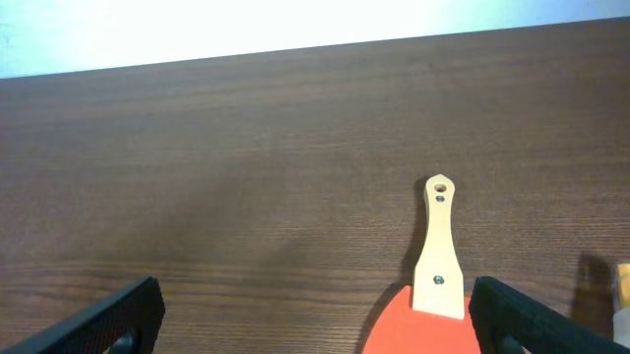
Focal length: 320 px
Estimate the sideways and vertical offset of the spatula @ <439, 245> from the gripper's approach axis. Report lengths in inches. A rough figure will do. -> Right 4 inches and down 3 inches.
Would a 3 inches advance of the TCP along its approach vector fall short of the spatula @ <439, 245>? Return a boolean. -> True
